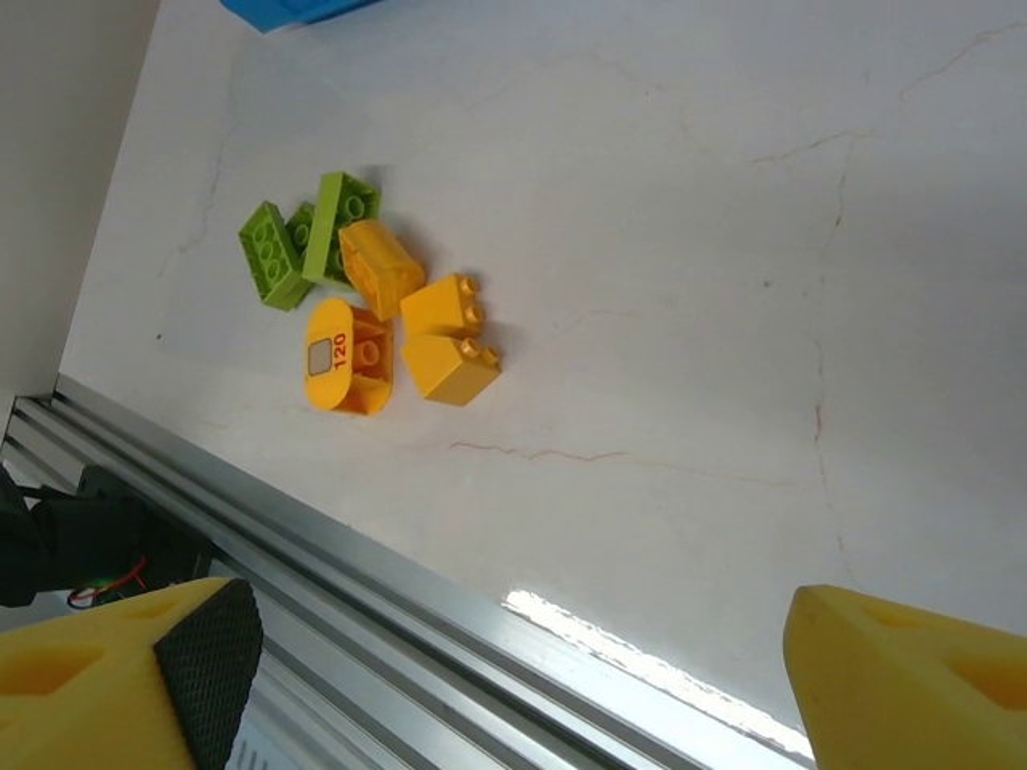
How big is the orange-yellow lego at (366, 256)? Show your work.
Actual size: about 5.2 cm
Edges: (342, 228), (404, 298)
Size in pixels = sqrt((404 - 342)^2 + (298 - 228)^2) = 94 px
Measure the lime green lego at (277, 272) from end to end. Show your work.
Actual size: about 6.5 cm
Edges: (252, 215), (293, 307)
Size in pixels = sqrt((293 - 252)^2 + (307 - 215)^2) = 101 px
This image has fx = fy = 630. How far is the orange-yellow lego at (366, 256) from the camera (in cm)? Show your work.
Depth = focal length * actual size / size in pixels = 630 * 5.2 / 94 = 34.9 cm
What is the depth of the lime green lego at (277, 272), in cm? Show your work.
Depth = focal length * actual size / size in pixels = 630 * 6.5 / 101 = 40.5 cm
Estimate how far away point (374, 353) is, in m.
0.350
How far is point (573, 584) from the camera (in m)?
0.275
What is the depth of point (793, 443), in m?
0.234
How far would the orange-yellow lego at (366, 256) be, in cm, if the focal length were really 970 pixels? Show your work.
Depth = focal length * actual size / size in pixels = 970 * 5.2 / 94 = 53.7 cm
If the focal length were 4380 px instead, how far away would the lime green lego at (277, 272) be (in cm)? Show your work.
Depth = focal length * actual size / size in pixels = 4380 * 6.5 / 101 = 281.9 cm
